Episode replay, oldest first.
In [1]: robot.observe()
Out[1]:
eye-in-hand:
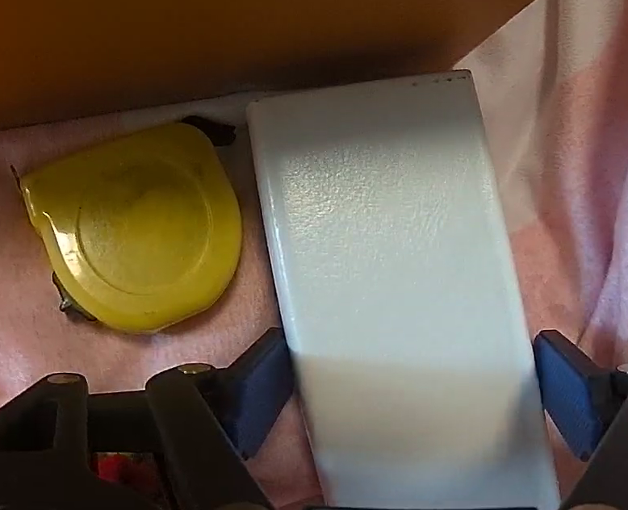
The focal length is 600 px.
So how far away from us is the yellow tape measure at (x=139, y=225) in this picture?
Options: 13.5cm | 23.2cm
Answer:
13.5cm
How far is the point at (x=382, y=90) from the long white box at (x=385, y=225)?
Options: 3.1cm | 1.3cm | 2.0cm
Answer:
3.1cm
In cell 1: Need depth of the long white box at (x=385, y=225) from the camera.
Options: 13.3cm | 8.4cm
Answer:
13.3cm
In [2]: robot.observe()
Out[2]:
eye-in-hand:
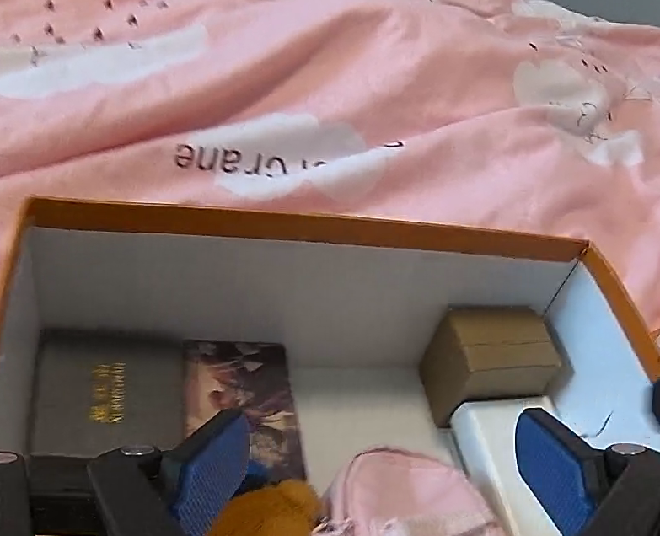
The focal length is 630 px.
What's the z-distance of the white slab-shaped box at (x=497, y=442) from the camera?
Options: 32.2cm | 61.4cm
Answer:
32.2cm
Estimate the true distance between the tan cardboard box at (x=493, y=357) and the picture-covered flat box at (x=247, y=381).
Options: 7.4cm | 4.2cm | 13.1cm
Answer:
13.1cm
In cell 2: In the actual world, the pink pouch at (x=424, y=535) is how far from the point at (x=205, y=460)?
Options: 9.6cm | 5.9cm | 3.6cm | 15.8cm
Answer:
15.8cm
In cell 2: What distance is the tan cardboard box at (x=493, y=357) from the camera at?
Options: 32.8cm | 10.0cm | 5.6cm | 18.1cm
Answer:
32.8cm
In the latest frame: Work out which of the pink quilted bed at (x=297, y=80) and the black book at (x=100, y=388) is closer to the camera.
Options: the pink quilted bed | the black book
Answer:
the black book
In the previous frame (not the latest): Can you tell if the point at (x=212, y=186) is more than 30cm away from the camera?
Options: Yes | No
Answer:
No
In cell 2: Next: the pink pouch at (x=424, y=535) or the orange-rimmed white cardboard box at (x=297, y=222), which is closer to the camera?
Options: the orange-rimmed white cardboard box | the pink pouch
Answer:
the pink pouch
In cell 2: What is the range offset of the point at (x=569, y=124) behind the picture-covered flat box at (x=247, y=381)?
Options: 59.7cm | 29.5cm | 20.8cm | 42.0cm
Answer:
29.5cm
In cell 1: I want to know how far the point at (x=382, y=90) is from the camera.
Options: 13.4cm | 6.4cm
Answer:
13.4cm
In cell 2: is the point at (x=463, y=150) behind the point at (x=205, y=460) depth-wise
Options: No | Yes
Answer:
Yes
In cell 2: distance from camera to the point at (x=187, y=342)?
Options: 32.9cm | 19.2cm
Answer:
32.9cm
